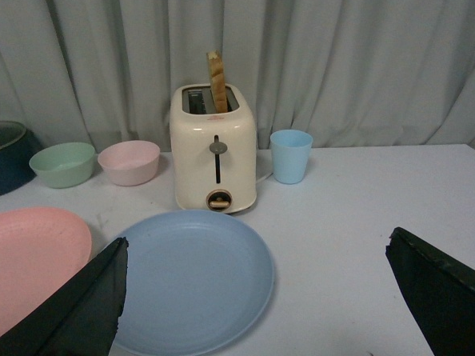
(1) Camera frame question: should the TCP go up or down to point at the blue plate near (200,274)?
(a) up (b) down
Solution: b
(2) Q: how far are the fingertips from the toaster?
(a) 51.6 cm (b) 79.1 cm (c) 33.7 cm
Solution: c
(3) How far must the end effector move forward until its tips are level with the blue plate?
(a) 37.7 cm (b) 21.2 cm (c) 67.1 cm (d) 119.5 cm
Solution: b
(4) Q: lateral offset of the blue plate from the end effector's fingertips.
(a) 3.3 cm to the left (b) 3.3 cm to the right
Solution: a
